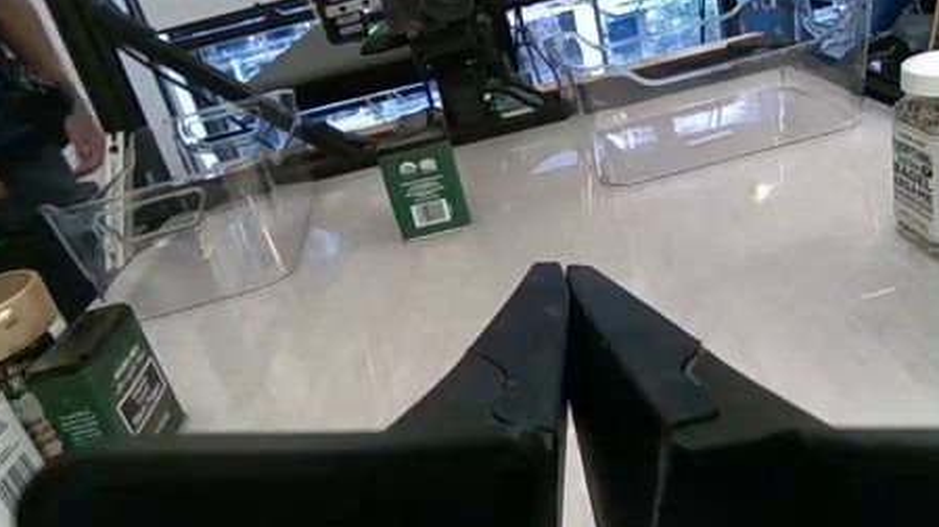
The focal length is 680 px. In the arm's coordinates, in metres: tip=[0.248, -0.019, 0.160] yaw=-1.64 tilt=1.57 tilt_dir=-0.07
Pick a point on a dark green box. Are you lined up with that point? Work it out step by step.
Dark green box: at (101, 385)
Where the gripper would land if lowered straight down: below the picture
Offset right in the picture ≈ -0.228 m
Offset up in the picture ≈ 0.169 m
Picture right, in the arm's axes = (cos(yaw), sin(yaw)) = (cos(-1.64), sin(-1.64)) = (-0.069, -0.998)
Picture up, in the arm's axes = (-sin(yaw), cos(yaw)) = (0.998, -0.069)
Move = offset right × picture right + offset up × picture up = -0.228 × (-0.069, -0.998) + 0.169 × (0.998, -0.069) = (0.184, 0.216) m
Target = tip + move = (0.248, -0.019) + (0.184, 0.216) = (0.432, 0.197) m
Distance to move = √(0.184² + 0.216²) = 0.284 m
Lined up (within 0.02 m)? 0.284 ≥ 0.02, so no
